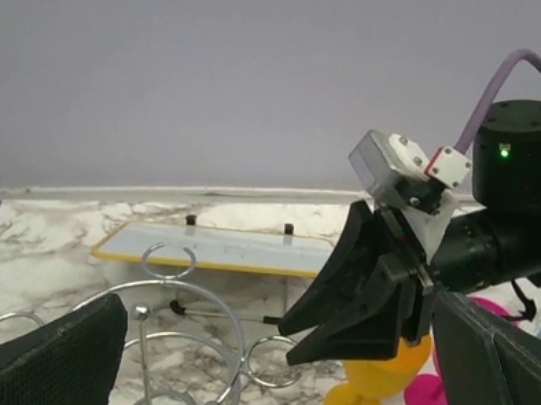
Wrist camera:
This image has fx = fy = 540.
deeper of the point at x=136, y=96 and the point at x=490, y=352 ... point at x=136, y=96
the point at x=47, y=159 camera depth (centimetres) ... 84.0
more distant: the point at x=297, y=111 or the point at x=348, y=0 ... point at x=297, y=111
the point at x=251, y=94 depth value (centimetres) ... 80.0
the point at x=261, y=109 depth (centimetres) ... 81.9
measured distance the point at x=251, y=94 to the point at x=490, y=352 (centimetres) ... 72.7
